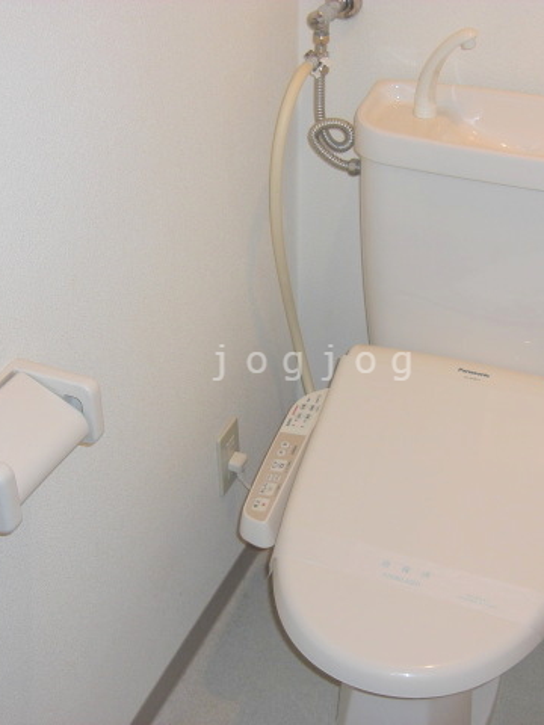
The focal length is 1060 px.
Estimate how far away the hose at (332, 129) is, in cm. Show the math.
Edges: (322, 67), (342, 171)
Actual size ≈ 16.5 cm
Size in pixels = √((342 - 322)² + (171 - 67)²) = 106 px
Distance = focal length × actual size / size in pixels = 1060 × 16.5 / 106 = 165.0 cm
